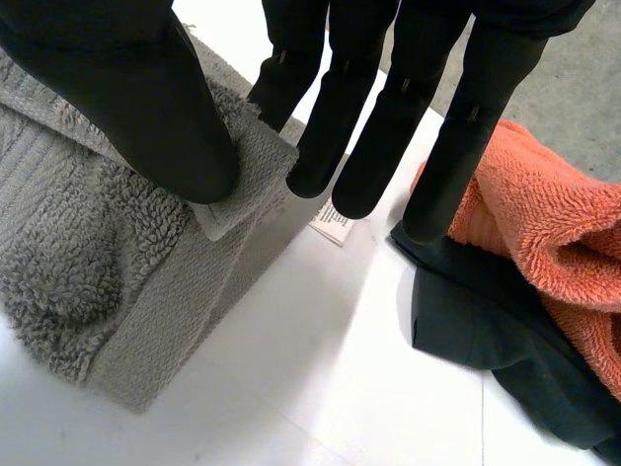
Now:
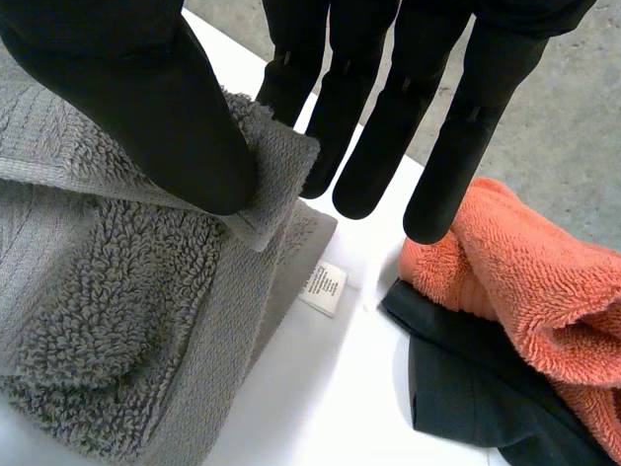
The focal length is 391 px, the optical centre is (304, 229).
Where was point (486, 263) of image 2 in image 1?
[497, 188]
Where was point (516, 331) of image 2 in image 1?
[520, 248]
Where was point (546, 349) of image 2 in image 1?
[548, 267]
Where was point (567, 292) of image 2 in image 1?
[574, 207]
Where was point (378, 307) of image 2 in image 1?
[387, 238]
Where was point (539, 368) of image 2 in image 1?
[540, 286]
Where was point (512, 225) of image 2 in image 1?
[528, 156]
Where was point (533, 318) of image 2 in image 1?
[538, 234]
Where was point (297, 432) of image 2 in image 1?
[300, 336]
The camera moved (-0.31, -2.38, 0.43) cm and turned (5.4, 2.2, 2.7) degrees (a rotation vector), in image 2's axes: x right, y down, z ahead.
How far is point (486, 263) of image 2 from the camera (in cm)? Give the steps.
In image 1: (497, 188)
Lens distortion: small
With the camera's turn undone = (497, 188) rotated by (-5.4, -2.2, -2.7) degrees = (476, 217)
Parallax in y = 217 - 263 = -46 px
Pixels from centre = 217 - 229 = -12 px
Depth = (focal length × move down - pixels from centre × move ahead) / parallax = (391 × (-2.38) - (-12) × 0.43) / (-46) = (-930.58 - (-5.16)) / (-46) = -925.42 / (-46) = 20.1 cm
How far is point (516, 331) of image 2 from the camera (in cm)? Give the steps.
In image 1: (520, 248)
Lens distortion: small
With the camera's turn undone = (520, 248) rotated by (-5.4, -2.2, -2.7) degrees = (504, 275)
Parallax in y = 275 - 331 = -56 px
Pixels from centre = 275 - 229 = 46 px
Depth = (focal length × move down - pixels from centre × move ahead) / parallax = (391 × (-2.38) - 46 × 0.43) / (-56) = (-930.58 - 19.78) / (-56) = -950.36 / (-56) = 17.0 cm
